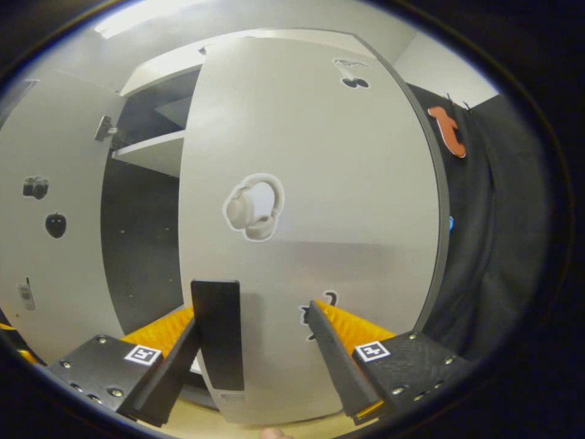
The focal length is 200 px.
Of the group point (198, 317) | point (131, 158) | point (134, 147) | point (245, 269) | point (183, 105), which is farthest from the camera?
point (183, 105)

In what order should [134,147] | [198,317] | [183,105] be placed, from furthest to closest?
1. [183,105]
2. [134,147]
3. [198,317]

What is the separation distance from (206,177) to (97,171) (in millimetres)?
245

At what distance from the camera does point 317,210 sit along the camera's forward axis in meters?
0.158

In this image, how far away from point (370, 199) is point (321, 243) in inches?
2.42

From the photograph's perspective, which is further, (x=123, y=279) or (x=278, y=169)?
(x=123, y=279)

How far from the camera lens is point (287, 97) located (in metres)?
0.159

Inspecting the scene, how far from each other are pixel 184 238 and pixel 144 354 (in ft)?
0.383

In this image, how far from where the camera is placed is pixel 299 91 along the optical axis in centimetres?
16.0

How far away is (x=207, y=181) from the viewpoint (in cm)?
15.2

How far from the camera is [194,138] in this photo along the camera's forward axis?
0.497ft

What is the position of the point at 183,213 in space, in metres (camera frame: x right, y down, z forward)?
(-0.093, -0.007, 0.149)

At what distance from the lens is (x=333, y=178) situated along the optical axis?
0.160 m

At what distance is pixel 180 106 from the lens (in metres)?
0.316

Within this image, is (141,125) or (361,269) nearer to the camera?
(361,269)

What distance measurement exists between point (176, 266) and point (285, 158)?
1.496 ft

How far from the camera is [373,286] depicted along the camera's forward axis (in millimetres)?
160

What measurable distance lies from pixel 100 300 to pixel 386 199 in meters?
0.436

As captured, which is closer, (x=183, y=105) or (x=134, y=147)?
(x=134, y=147)

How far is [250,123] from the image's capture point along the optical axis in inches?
6.13

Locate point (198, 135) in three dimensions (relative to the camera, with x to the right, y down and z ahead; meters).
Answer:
(-0.083, -0.091, 0.152)

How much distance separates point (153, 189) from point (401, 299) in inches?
19.64

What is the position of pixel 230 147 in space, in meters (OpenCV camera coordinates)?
(-0.052, -0.072, 0.154)
